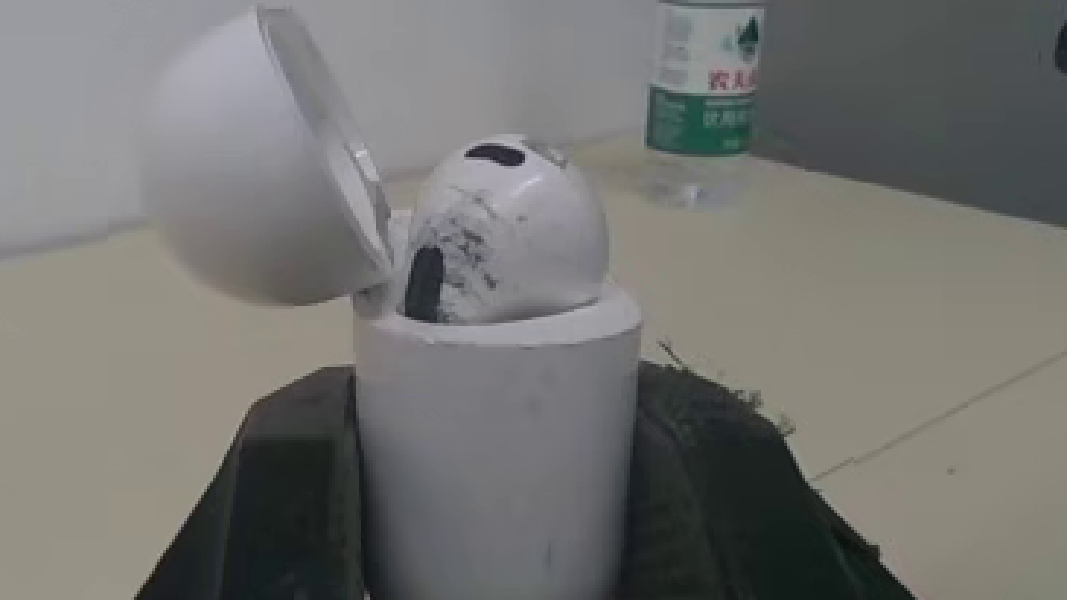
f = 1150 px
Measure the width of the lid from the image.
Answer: 0.6 inches.
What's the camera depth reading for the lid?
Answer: 2.9 inches.
